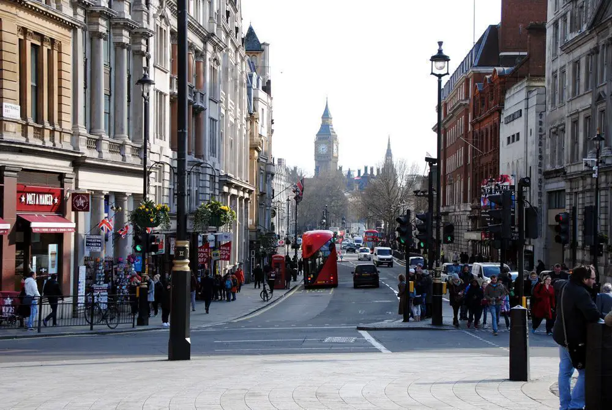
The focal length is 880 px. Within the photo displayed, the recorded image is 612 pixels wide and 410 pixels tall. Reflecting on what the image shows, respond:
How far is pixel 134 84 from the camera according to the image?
37.1 m

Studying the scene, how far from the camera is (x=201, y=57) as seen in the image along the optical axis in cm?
5100

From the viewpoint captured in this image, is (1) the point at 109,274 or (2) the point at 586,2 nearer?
(1) the point at 109,274

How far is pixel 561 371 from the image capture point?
10430 mm

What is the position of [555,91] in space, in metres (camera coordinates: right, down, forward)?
(16.21, -7.36, 57.25)

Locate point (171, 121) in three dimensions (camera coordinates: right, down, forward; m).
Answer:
(-6.97, -4.32, 45.72)

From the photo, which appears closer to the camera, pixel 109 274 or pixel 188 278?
pixel 188 278

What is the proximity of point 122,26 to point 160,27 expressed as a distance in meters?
6.67

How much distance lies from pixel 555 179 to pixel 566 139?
14.6ft

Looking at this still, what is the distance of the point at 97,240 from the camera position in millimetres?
29391

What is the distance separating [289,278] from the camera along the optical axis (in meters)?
57.8

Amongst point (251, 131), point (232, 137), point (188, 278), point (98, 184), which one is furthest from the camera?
point (251, 131)

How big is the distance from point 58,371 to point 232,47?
1953 inches

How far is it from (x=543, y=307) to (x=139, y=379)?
14.5 meters

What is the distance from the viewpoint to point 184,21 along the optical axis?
634 inches

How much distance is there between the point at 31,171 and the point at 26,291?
4.55m

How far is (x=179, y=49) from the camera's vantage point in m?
16.2

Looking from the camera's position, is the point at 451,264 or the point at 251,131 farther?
the point at 251,131

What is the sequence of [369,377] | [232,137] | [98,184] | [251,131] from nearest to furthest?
[369,377], [98,184], [232,137], [251,131]

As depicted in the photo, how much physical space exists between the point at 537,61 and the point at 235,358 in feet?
183

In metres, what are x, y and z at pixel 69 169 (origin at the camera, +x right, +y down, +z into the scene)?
(-8.26, -1.24, 30.75)

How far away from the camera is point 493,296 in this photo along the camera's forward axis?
25.8 metres

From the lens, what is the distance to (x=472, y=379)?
43.9 ft
